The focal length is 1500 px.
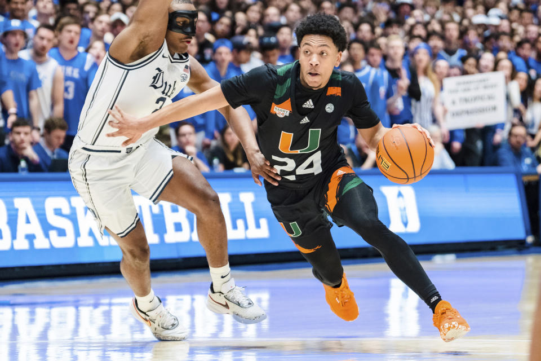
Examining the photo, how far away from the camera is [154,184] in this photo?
11016mm

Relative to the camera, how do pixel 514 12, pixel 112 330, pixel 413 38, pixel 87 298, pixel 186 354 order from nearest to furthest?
pixel 186 354 < pixel 112 330 < pixel 87 298 < pixel 413 38 < pixel 514 12

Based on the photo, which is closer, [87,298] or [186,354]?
[186,354]

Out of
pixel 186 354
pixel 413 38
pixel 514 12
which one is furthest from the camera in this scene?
pixel 514 12

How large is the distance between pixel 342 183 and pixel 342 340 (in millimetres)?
1086

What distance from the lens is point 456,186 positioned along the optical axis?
73.8ft

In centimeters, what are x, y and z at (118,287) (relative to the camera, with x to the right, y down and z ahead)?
(-170, 120, 1681)

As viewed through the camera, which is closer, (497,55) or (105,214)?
(105,214)

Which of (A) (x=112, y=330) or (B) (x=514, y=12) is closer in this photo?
(A) (x=112, y=330)

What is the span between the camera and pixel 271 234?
66.5 ft

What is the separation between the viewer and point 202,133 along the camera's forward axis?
20.9 metres

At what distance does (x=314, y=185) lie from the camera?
1073 cm

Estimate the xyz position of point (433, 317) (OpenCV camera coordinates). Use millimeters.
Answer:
(975, 817, 8977)

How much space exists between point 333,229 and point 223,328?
9.22 m

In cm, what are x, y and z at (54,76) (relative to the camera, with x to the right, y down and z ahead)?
(-265, -127, 1850)

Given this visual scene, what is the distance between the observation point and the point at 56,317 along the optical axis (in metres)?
13.0

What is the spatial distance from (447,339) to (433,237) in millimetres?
13398

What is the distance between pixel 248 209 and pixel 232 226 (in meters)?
0.42

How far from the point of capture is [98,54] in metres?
19.2

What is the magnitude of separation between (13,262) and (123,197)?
6542mm

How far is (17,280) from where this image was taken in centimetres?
1736

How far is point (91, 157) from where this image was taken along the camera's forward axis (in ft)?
35.5

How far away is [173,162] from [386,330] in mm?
2005
